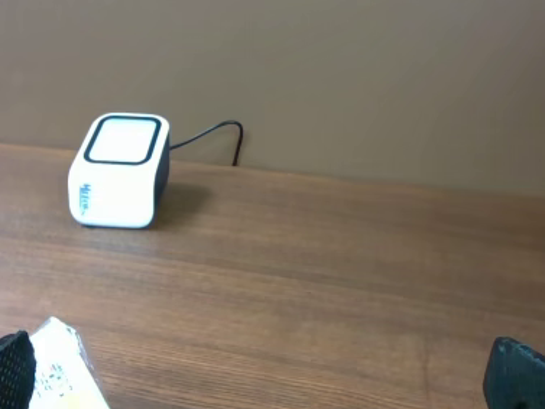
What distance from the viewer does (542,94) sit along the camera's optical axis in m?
0.552

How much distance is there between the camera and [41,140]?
671 millimetres

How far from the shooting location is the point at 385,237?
0.501 meters

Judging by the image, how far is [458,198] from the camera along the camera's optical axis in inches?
23.36

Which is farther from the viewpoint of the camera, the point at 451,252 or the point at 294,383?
the point at 451,252

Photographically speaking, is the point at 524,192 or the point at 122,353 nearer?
the point at 122,353

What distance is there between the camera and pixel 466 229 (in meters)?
0.528

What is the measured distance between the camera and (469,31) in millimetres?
529

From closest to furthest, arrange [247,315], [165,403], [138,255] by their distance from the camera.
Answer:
[165,403], [247,315], [138,255]

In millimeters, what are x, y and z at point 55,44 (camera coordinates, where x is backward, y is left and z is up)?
(-599, 286, 211)

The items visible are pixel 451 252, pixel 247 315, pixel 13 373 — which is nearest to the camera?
pixel 13 373

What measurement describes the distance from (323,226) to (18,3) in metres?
0.480

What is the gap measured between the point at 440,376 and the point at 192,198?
0.329 m

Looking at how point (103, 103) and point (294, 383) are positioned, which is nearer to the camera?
point (294, 383)

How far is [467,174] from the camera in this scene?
1.999ft

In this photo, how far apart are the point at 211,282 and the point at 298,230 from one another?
0.413 ft

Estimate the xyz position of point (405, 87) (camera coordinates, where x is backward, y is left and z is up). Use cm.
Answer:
(-56.8, -16.1, 14.2)

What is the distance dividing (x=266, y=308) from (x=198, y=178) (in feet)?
0.852

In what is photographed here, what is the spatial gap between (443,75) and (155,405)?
18.50 inches

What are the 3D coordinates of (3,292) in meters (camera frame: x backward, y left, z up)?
(-0.388, 0.226, -0.074)

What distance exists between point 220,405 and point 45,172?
42.7 centimetres

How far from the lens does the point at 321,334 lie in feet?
1.206

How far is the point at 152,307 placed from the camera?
382 millimetres
